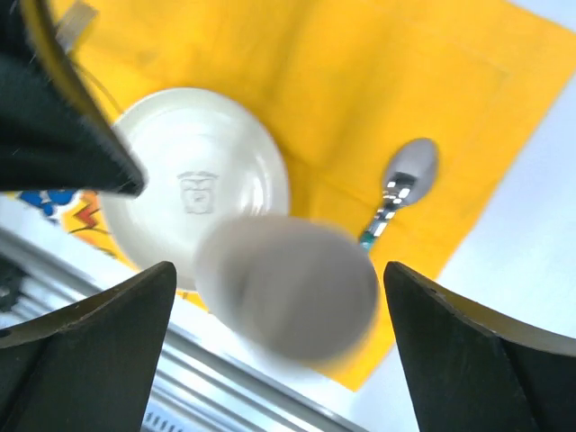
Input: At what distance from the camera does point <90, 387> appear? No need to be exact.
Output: 3 inches.
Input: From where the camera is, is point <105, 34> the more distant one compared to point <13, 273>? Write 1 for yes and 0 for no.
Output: 0
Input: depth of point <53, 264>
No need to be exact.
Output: 17 inches.
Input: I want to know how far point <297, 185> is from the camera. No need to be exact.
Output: 13 inches.
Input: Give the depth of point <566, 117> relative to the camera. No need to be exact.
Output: 11 inches.
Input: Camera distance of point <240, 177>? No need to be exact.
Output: 14 inches.
